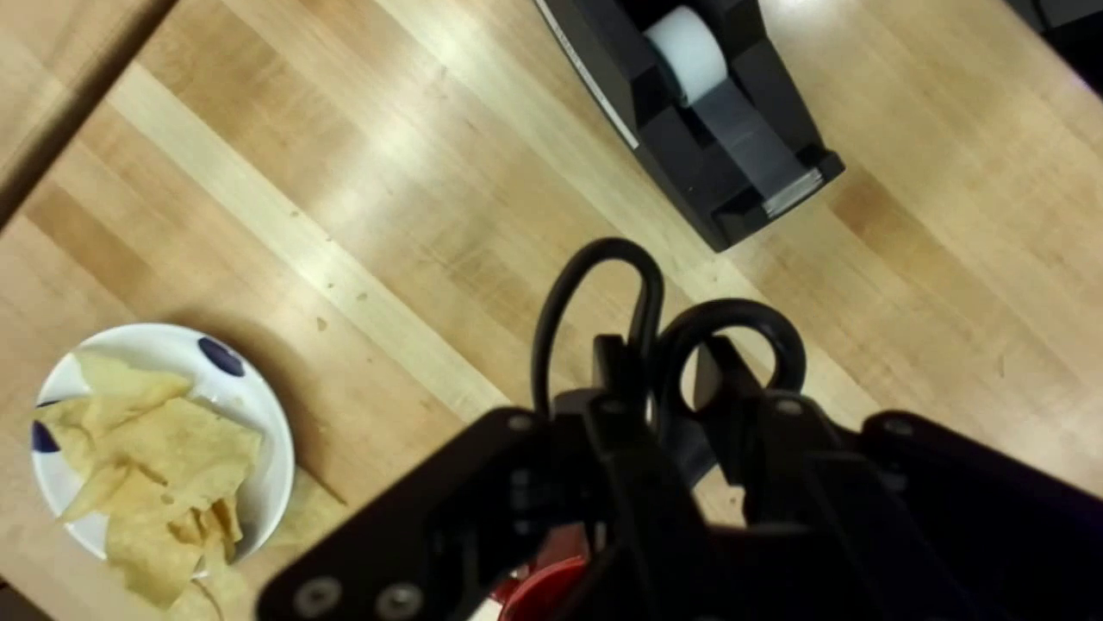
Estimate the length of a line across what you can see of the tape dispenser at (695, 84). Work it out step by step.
Physical span ≈ 7.1 cm
Edge pixels: (619, 133), (768, 38)
Apparent span = √((768 − 619)² + (133 − 38)²) = 177 px
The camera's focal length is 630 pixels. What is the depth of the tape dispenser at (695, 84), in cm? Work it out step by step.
Distance from the camera = focal length × physical span ÷ apparent span = 630 × 7.1 ÷ 177 = 25.3 cm
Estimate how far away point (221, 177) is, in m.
0.33
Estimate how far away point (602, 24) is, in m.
0.24
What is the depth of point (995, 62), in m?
0.30
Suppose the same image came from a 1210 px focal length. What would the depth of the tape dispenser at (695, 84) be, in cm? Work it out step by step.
Distance from the camera = focal length × physical span ÷ apparent span = 1210 × 7.1 ÷ 177 = 48.5 cm
